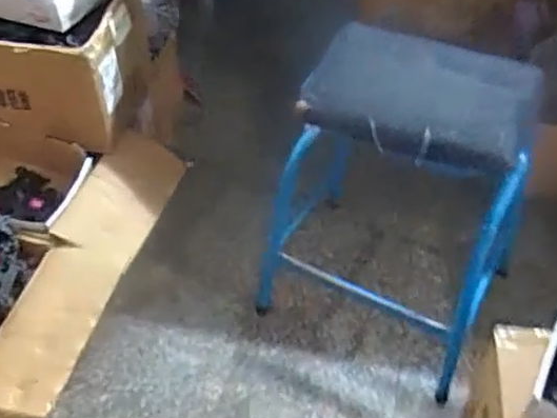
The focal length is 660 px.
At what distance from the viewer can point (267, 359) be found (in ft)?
4.001

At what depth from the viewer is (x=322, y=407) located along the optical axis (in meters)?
1.158

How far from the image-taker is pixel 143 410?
1.154 meters

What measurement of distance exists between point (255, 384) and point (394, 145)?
534 millimetres

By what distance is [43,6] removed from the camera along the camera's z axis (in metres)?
1.175

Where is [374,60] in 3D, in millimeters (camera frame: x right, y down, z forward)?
(139, -215, 963)

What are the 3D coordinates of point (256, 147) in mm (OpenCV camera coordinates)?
(-51, -140, 1510)

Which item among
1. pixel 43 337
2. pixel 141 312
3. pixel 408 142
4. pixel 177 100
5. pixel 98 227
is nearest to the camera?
pixel 408 142

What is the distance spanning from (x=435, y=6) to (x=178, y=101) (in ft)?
2.503

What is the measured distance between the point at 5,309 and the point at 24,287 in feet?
0.148

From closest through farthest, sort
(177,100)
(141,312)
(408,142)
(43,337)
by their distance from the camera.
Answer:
(408,142), (43,337), (141,312), (177,100)

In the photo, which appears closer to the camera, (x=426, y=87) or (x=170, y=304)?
(x=426, y=87)

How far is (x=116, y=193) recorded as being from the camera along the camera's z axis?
122.6 centimetres

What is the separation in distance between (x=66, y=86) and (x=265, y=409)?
668 mm

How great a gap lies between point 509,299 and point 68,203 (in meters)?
0.879

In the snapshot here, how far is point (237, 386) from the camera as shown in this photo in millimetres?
1179

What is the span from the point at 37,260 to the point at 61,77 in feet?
1.059

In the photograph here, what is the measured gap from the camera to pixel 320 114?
3.000 feet

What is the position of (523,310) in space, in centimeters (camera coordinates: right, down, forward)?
(48.9, 20.2, 133.5)

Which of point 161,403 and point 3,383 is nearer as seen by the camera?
point 3,383

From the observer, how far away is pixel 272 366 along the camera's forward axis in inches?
47.71

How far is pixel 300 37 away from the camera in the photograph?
6.918ft

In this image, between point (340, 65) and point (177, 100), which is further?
point (177, 100)
